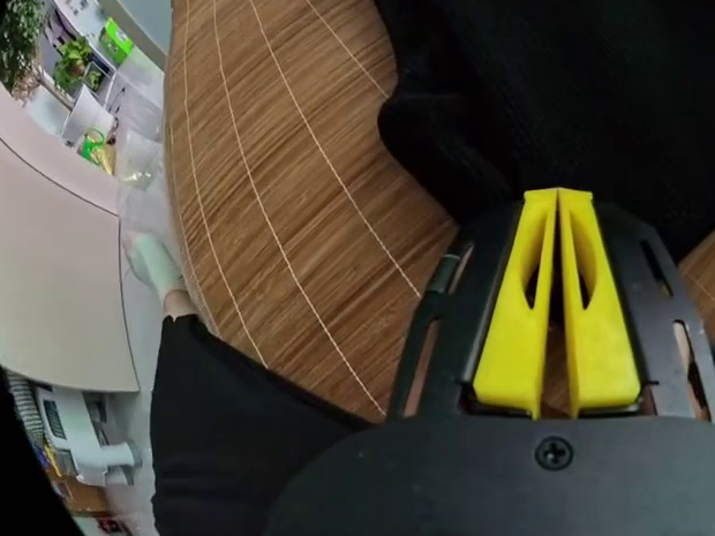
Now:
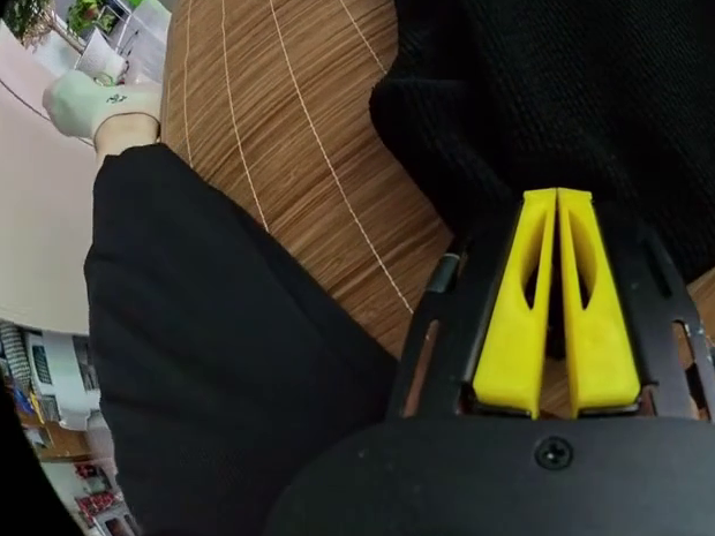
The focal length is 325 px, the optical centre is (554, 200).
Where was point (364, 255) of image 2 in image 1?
[381, 261]
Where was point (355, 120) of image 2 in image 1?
[363, 140]
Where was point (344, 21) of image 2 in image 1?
[342, 56]
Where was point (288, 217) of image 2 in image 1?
[303, 235]
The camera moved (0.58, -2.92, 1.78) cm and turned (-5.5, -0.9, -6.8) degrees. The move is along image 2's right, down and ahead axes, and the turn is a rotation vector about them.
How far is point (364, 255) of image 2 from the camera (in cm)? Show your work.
Match in image 1: (381, 261)
Lens distortion: too large to triangulate
Depth by eye ≈ 19.9 cm
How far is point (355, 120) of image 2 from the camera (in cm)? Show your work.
Match in image 1: (363, 140)
Lens distortion: too large to triangulate
Depth by eye ≈ 22.1 cm
